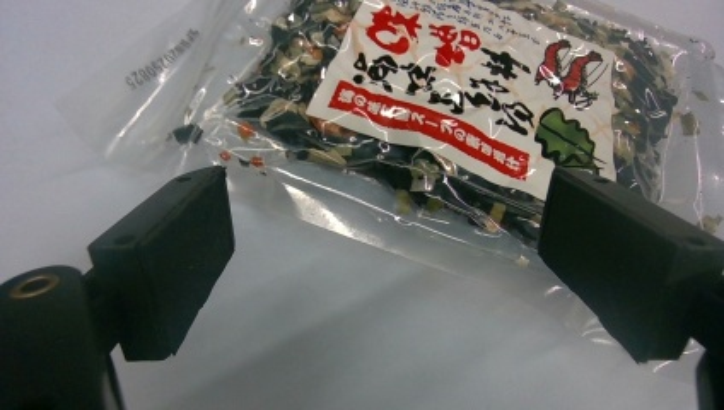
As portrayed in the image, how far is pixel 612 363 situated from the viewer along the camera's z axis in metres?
0.127

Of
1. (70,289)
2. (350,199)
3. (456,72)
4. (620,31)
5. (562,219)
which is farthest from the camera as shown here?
(620,31)

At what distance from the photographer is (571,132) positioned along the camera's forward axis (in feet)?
0.486

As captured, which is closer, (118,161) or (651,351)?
(651,351)

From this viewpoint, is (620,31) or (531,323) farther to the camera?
(620,31)

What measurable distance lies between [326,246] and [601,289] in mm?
78

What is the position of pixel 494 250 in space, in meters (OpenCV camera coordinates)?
(0.043, 0.015, 0.120)

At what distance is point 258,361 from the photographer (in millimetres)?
108

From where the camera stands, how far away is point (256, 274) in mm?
118

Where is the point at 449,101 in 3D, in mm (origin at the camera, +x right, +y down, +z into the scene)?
(35, -40, 143)

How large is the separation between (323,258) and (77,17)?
140 millimetres

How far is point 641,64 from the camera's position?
184 mm

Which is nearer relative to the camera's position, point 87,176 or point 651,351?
point 651,351

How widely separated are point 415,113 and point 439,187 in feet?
0.100

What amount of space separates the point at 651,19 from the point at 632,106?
10.0 cm

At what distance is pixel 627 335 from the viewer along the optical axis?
0.234 feet

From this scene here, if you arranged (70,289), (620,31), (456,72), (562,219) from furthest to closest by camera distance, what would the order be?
1. (620,31)
2. (456,72)
3. (562,219)
4. (70,289)

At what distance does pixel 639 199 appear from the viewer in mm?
77

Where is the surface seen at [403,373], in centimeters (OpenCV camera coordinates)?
(1.3, 5.2, 11.4)

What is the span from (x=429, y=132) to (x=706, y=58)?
195mm

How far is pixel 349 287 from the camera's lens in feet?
0.395

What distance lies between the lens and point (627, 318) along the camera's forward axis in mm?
71

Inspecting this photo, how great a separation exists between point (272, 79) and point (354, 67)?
1.25 inches
